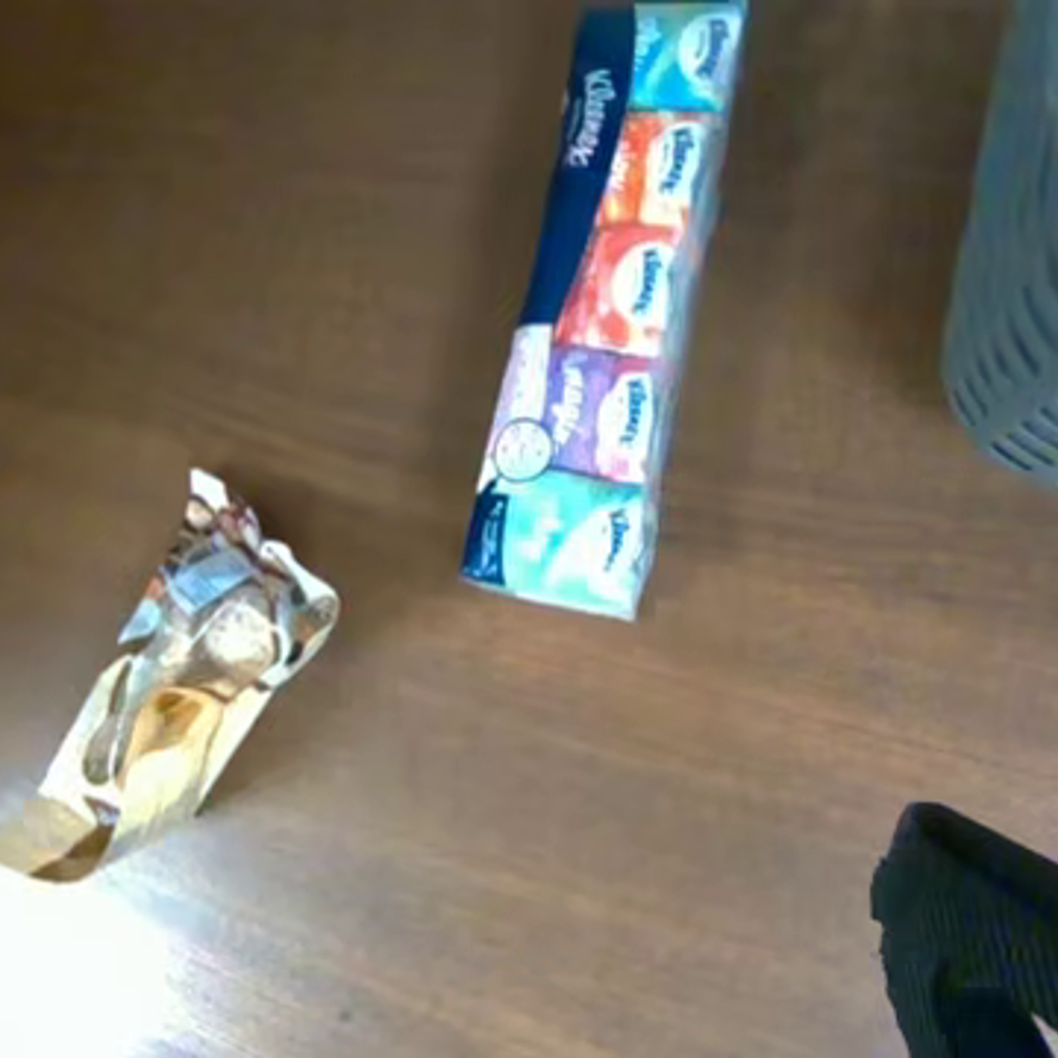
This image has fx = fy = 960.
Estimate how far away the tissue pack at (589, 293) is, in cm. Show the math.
True size ≈ 6.5 cm
Opposite edges: (529, 283), (682, 310)
Size in the image = √((682 − 529)² + (310 − 283)²) = 155 px
Distance from the camera = focal length × true size ÷ size in the image = 960 × 6.5 ÷ 155 = 40.3 cm
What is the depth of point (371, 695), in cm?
46.4
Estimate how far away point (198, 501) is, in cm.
49.3
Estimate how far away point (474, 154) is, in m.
0.49
